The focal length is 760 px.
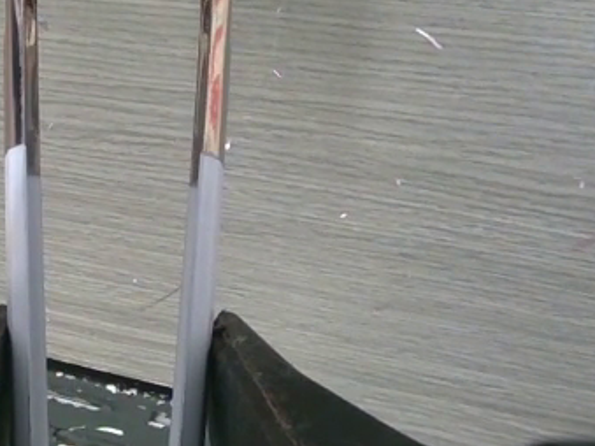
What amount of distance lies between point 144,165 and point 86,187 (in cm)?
2.8

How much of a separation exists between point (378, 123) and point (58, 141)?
0.394ft

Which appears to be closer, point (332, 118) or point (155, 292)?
point (332, 118)

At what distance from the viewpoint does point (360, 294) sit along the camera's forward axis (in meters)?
0.307

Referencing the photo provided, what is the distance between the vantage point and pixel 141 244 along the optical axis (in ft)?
1.013

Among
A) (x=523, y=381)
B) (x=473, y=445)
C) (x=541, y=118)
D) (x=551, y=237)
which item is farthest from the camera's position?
(x=473, y=445)

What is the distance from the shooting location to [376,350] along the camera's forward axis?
320 millimetres

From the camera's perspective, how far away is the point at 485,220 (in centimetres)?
28.4

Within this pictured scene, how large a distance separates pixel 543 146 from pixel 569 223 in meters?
0.031

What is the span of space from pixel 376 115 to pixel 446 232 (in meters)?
0.051

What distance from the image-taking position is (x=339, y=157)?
0.277 meters

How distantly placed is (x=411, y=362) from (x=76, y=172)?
0.154 m

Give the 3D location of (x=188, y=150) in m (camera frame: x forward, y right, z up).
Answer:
(0.283, -0.041, 0.027)

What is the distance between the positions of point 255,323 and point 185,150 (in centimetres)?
8.3

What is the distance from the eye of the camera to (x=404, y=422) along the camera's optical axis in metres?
0.338

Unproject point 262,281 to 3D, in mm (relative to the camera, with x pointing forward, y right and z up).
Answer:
(310, -15, -24)

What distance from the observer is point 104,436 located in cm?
37.2

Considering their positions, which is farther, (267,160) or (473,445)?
(473,445)

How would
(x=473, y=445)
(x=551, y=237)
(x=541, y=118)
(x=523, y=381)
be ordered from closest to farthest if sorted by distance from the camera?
(x=541, y=118)
(x=551, y=237)
(x=523, y=381)
(x=473, y=445)

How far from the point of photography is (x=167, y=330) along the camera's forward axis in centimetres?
33.0

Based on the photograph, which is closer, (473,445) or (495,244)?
(495,244)

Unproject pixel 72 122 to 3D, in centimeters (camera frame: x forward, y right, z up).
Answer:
(28.3, -8.6, 3.9)

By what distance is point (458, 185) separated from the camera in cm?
27.8
